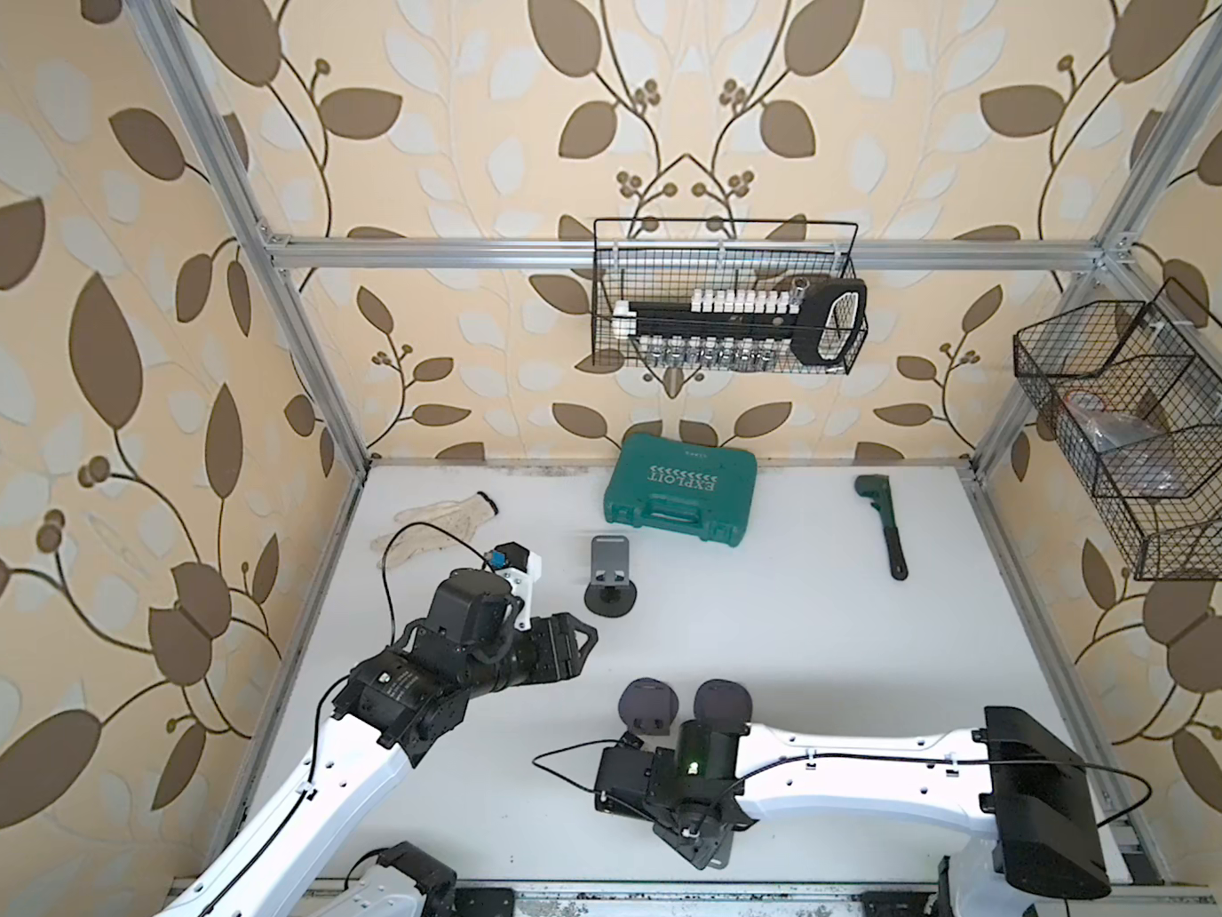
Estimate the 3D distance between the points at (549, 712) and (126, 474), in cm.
54.4
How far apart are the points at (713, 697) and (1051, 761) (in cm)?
50.7
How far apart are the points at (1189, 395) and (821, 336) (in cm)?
42.6
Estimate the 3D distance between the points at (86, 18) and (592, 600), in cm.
88.3
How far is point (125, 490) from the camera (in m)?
0.710
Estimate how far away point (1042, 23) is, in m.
0.745
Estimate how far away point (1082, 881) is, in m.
0.430
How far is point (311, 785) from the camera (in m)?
0.462
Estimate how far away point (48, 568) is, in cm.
62.0
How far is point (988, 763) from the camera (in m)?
0.442
